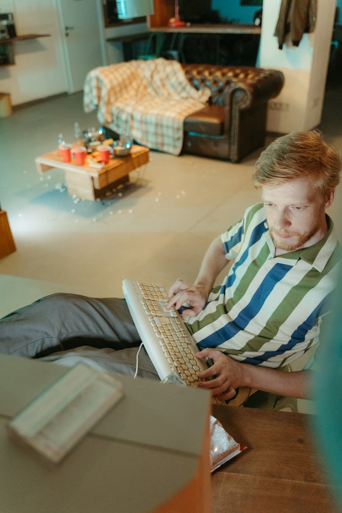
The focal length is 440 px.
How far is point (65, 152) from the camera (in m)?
3.404
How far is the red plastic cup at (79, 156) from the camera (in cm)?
334.8
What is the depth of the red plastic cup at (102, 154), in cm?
336.7
